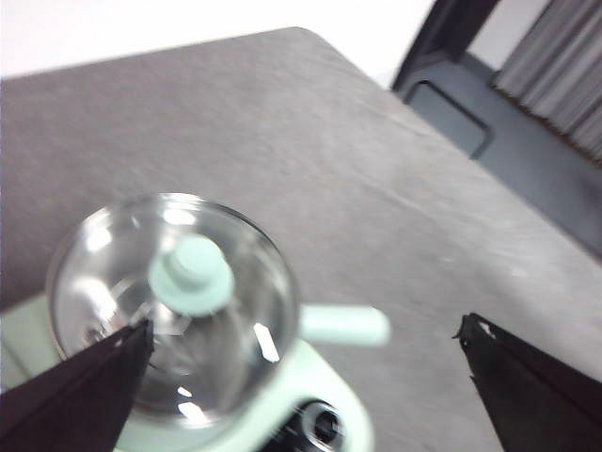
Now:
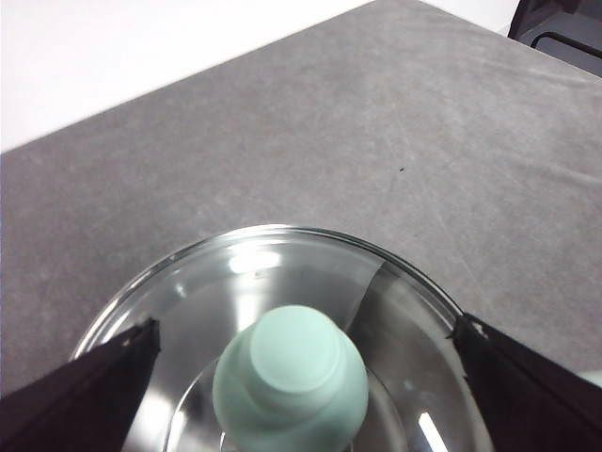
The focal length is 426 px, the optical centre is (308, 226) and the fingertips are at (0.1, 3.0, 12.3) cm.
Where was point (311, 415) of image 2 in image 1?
[203, 288]
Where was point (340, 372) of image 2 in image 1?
[221, 271]
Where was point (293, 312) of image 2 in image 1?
[202, 240]
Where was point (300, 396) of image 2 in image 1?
[201, 277]
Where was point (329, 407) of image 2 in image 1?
[212, 286]
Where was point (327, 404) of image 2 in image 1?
[212, 284]
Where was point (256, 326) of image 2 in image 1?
[182, 244]
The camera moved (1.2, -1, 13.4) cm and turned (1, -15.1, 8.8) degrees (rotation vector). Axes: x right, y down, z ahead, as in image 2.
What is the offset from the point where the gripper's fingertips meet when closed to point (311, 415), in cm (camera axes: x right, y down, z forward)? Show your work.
Same point in image 1: (203, 288)
Lens distortion: small
Without the rotation = (203, 288) rotated by (-1, 15.1, -8.8) degrees = (328, 300)
Shift in y = 300 − 415 = -115 px
Pixels from centre = 300 − 226 = 74 px
Depth = (focal length × move down − pixels from centre × move ahead) ÷ shift = (426 × (-1) − 74 × 13.4) ÷ (-115) = (-426 − 991.6) ÷ (-115) = -1417.6 ÷ (-115) = 12.3 cm
Right of the camera = (x − centre x) × depth ÷ focal length = (311 − 308) × 12.3 ÷ 426 = 0.1 cm
Down from the camera = (y − centre y) × depth ÷ focal length = (415 − 226) × 12.3 ÷ 426 = 5.5 cm
From the fingertips = (right, down, depth) − fingertips = (0.1, 5.5, 12.3) − (0.1, 3.0, 12.3) = (0.0, 2.5, 0.0) cm
Would the fingertips close on that exact spot? no
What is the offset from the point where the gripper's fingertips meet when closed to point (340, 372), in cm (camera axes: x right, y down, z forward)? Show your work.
Same point in image 1: (221, 271)
Lens distortion: small
Without the rotation = (221, 271) rotated by (-1, 15.1, -8.8) degrees = (342, 282)
Shift in y = 282 − 372 = -90 px
Pixels from centre = 282 − 226 = 56 px
Depth = (focal length × move down − pixels from centre × move ahead) ÷ shift = (426 × (-1) − 56 × 13.4) ÷ (-90) = (-426 − 750.4) ÷ (-90) = -1176.4 ÷ (-90) = 13.1 cm
Right of the camera = (x − centre x) × depth ÷ focal length = (340 − 308) × 13.1 ÷ 426 = 1.0 cm
Down from the camera = (y − centre y) × depth ÷ focal length = (372 − 226) × 13.1 ÷ 426 = 4.5 cm
From the fingertips = (right, down, depth) − fingertips = (1.0, 4.5, 13.1) − (0.1, 3.0, 12.3) = (0.9, 1.5, 0.8) cm
Would the fingertips close on that exact spot? maybe
